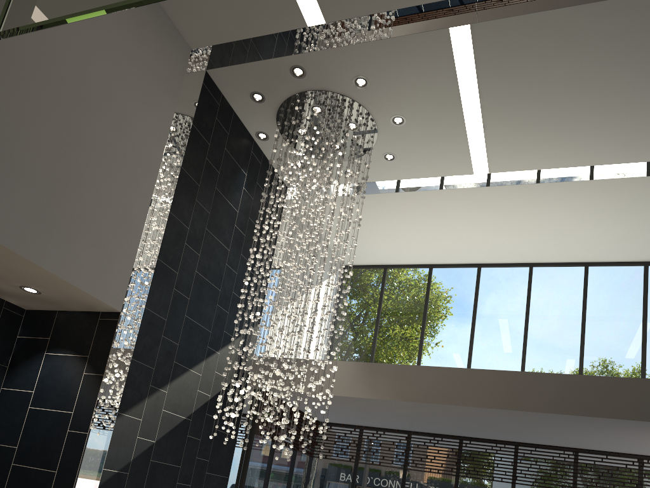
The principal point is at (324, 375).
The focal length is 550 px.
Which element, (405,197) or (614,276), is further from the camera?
(614,276)

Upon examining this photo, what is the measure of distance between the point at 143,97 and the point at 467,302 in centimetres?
623

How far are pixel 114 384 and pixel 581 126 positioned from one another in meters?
5.84

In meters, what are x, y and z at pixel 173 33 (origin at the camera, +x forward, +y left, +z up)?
(5.80, 1.60, 3.62)

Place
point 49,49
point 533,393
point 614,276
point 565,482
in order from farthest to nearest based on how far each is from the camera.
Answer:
point 614,276 → point 565,482 → point 533,393 → point 49,49

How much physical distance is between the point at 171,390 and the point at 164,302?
980 mm

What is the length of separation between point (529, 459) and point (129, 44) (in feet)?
24.8

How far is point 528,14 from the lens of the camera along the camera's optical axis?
5.04 metres

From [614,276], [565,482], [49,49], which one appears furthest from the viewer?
[614,276]

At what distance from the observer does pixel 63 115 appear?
459 centimetres

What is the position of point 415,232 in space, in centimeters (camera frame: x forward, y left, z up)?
(912, -151, 237)

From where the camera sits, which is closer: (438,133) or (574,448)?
(438,133)

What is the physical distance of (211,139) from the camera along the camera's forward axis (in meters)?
6.53

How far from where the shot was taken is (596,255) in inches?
349

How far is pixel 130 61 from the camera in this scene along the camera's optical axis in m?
5.25

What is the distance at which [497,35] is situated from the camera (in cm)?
529

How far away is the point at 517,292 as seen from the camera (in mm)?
9411

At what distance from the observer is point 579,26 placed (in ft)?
16.6

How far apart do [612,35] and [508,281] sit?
471 cm

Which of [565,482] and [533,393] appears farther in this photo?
[565,482]

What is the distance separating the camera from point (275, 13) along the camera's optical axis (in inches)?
215

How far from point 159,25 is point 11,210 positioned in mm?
2770

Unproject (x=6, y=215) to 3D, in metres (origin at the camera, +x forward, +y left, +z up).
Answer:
(4.18, 2.43, 1.22)
